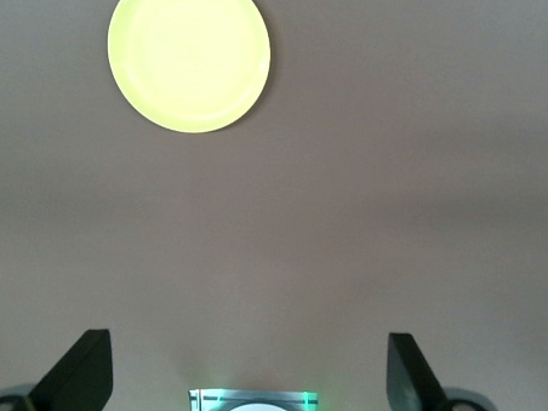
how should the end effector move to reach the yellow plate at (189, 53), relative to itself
To touch the yellow plate, the robot must shift its gripper 9.8 cm to the left, 15.5 cm up and 40.7 cm forward.
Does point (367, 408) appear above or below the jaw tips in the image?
Point (367, 408) appears below the jaw tips in the image.
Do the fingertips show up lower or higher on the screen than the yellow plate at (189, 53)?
The fingertips are lower in the 2D image.
